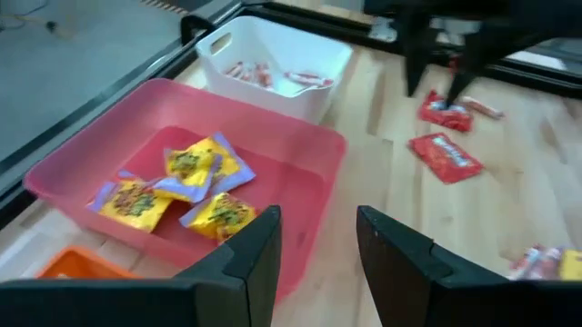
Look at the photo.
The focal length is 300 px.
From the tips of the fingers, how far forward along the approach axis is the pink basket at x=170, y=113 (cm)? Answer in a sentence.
Only counting the approach direction, the pink basket at x=170, y=113 is forward of the fingertip plane by 29.4 cm.
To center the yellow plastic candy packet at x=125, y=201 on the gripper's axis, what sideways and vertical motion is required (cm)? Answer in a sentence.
To line the gripper up with the yellow plastic candy packet at x=125, y=201 in its own frame, it should move 18.4 cm to the left and 8.2 cm down.
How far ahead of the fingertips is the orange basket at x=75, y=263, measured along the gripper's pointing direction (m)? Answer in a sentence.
In the pointing direction, the distance still to close between the jaws and the orange basket at x=75, y=263 is 0.090 m.
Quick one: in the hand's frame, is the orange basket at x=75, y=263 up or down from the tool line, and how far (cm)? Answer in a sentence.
The gripper's vertical error to the orange basket at x=75, y=263, expressed in its own frame, is 9.3 cm down.
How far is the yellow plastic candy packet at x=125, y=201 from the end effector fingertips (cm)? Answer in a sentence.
The separation between the fingertips and the yellow plastic candy packet at x=125, y=201 measures 26.7 cm.
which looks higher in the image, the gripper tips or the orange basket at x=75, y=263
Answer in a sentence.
The gripper tips are higher in the image.
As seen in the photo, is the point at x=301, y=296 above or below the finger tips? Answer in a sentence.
The point at x=301, y=296 appears below the finger tips in the photo.
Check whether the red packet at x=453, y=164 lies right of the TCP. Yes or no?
Yes
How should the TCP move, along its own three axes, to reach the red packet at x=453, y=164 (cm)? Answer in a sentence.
In the end effector's own frame, reaching the red packet at x=453, y=164 takes a move of 21.0 cm to the right, 8.1 cm down and 28.6 cm forward.
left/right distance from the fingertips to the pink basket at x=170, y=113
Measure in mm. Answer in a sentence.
To be in line with the pink basket at x=170, y=113, the fingertips should slide 175 mm to the left.
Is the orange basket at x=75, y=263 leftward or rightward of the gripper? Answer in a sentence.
Relative to the end effector, the orange basket at x=75, y=263 falls on the left.
